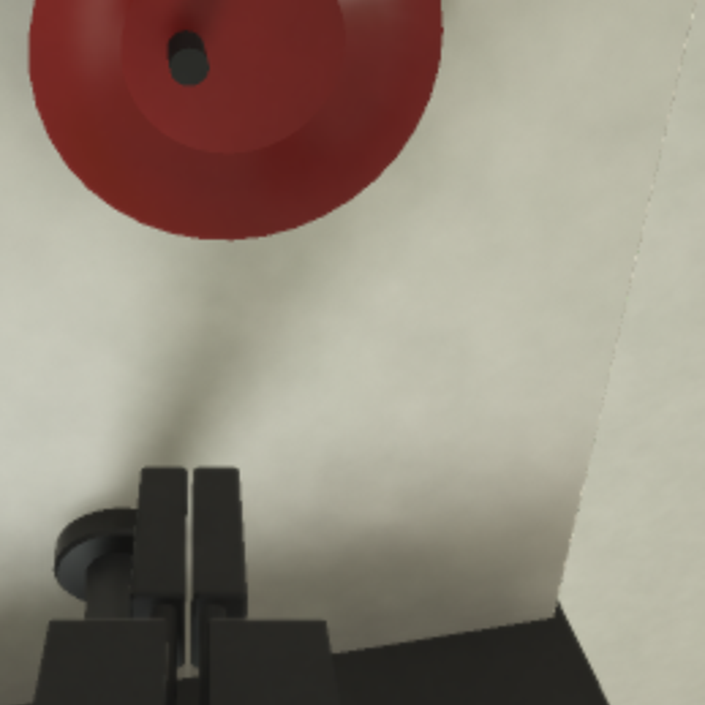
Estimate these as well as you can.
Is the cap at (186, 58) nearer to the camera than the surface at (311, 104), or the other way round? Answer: the cap at (186, 58)
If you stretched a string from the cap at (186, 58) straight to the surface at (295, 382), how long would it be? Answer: 24.4 centimeters
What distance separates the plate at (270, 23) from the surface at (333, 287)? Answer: 17.0 centimeters
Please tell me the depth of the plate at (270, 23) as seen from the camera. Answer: 36.6 centimeters
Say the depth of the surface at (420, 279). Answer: 49.9 centimeters
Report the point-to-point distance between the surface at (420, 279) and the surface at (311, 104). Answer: 14.1 centimeters
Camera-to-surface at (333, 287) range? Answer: 48.8 centimeters
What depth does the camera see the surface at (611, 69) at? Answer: 43.4 centimeters
